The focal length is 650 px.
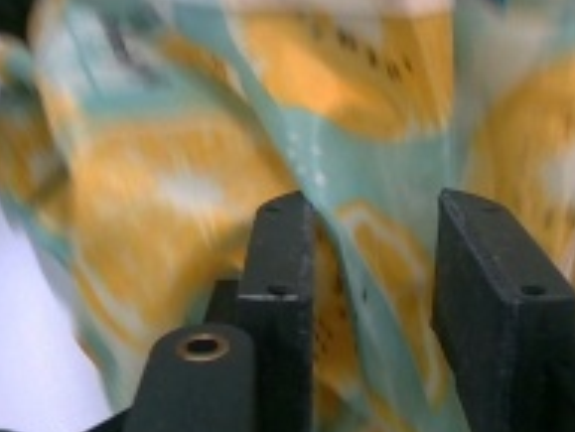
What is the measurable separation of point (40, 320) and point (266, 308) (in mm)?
181

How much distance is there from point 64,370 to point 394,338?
5.78 inches

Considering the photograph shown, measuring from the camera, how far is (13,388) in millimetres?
216

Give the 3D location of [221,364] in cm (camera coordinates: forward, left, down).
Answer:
(6.7, 0.7, 1.5)

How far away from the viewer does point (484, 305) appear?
7.9 cm

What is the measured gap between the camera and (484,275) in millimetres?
79

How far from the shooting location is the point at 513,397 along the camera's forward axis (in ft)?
0.245

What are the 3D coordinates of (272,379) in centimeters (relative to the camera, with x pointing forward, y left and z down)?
(7.7, 0.2, 1.9)

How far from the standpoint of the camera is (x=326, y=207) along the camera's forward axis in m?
0.108

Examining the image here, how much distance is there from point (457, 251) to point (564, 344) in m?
0.021

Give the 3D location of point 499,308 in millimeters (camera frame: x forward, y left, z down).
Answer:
(73, -24, 11)

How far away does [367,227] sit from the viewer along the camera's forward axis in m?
0.106

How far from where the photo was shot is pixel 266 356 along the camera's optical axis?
0.251 feet

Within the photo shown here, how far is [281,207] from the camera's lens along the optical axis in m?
0.103

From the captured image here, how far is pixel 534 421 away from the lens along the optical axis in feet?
0.250

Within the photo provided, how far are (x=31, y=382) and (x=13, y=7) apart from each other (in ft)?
0.425
